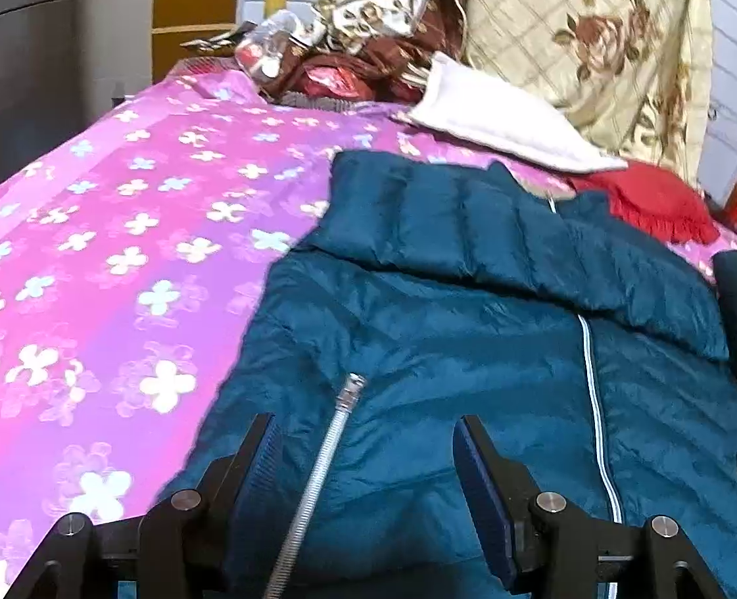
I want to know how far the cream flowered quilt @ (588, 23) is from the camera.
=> The cream flowered quilt @ (588, 23) sits about 73.3 cm away.
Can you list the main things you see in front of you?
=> I see a puffy jacket, a flowered bed cover, a pillow, a fringed red item, a rose-patterned cloth and my own gripper fingers.
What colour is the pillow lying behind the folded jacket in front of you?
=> The pillow is white.
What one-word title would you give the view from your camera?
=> Jacket
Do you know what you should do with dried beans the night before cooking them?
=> Soak them in water
